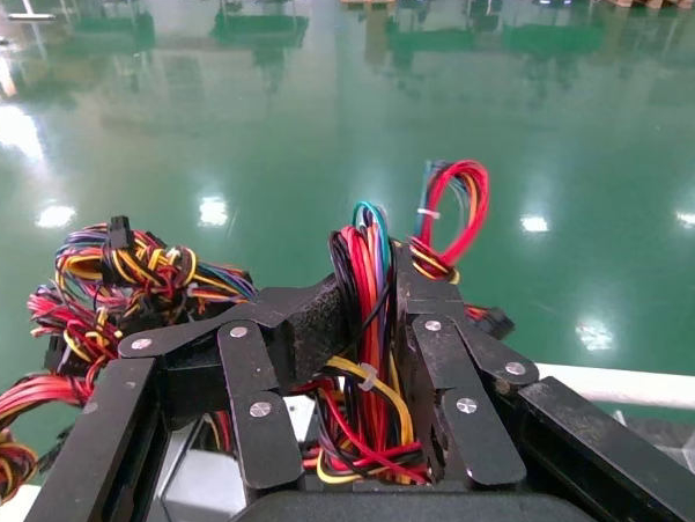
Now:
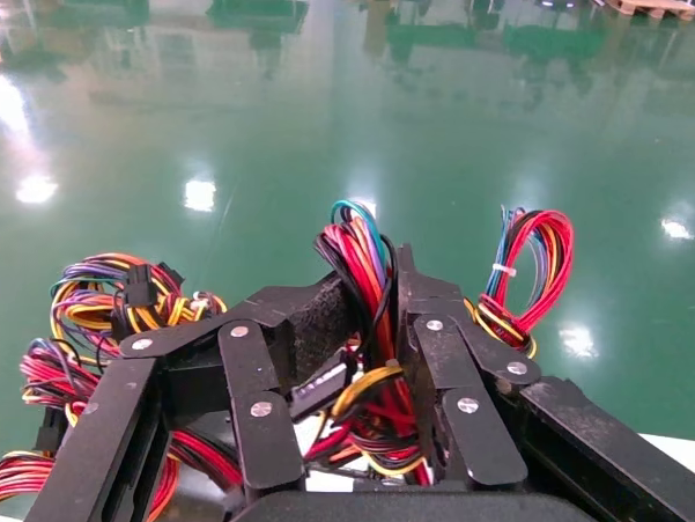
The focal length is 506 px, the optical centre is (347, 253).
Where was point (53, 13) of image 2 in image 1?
[63, 44]
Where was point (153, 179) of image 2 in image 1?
[164, 195]
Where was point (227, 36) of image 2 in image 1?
[230, 54]
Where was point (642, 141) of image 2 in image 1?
[647, 130]
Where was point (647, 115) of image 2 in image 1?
[651, 104]
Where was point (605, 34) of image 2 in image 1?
[605, 27]
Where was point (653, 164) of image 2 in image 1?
[660, 152]
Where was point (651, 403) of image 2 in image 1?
hidden
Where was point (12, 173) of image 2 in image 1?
[29, 196]
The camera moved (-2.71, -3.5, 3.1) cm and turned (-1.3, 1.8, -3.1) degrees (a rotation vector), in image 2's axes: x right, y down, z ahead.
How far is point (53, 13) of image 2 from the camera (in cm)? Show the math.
Same point in image 1: (63, 44)
Lens distortion: small
With the camera's turn undone = (63, 44) rotated by (1.3, -1.8, 3.1) degrees = (51, 10)
Parallax in y = 10 - 13 = -3 px, too small to triangulate
Estimated depth ≈ 386.4 cm
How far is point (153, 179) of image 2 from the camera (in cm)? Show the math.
Same point in image 1: (164, 195)
Lens distortion: small
With the camera's turn undone = (164, 195) rotated by (1.3, -1.8, 3.1) degrees = (149, 172)
Parallax in y = 172 - 179 = -7 px, too small to triangulate
Estimated depth ≈ 221.1 cm
